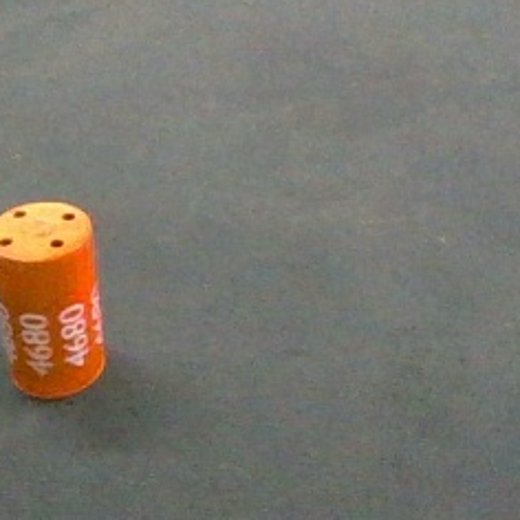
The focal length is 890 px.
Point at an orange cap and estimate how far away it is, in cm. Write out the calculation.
Pixel: (47, 300)
Edges: (32, 204), (71, 394)
Apparent size = √((71 - 32)² + (394 - 204)²) = 194 px
Physical size ≈ 8.9 cm
Depth = focal length × physical size / apparent size = 890 × 8.9 / 194 = 40.8 cm
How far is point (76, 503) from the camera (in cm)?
35.8
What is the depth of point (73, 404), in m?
0.406
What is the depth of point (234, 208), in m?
0.558
